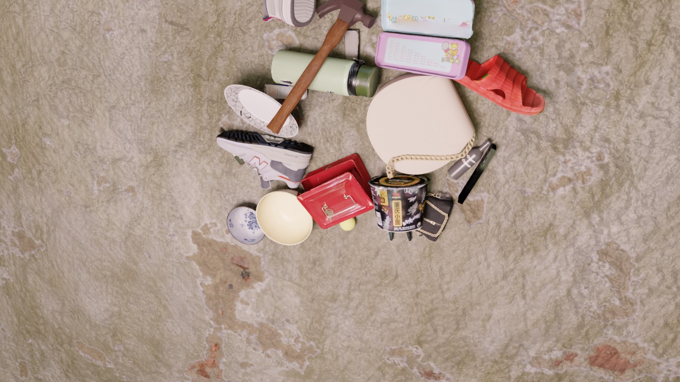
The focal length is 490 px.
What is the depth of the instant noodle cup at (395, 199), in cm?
111.2
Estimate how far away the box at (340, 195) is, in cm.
117.9
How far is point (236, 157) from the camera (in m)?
1.227
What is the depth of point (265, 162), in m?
1.154
